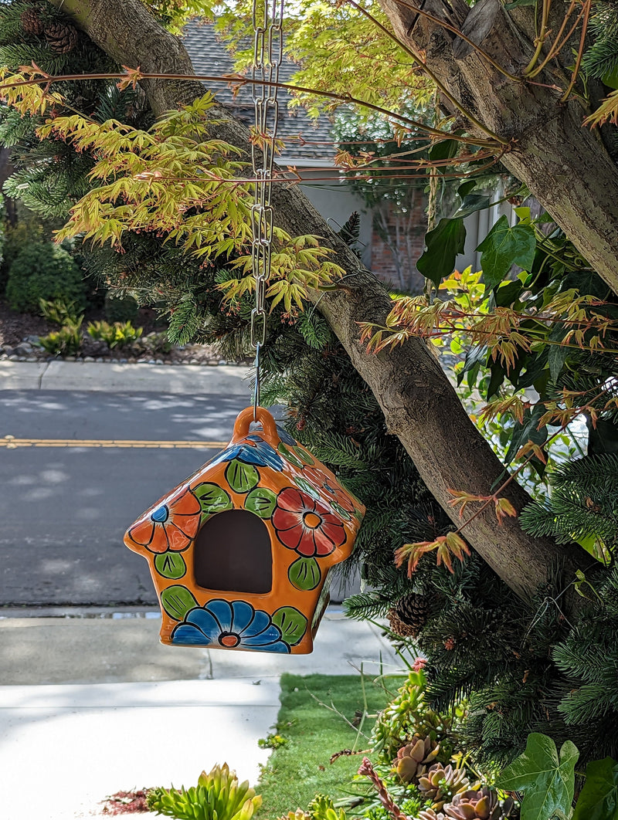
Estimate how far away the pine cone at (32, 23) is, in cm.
180.3
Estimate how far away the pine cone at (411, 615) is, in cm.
181.7
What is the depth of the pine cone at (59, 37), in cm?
182.6
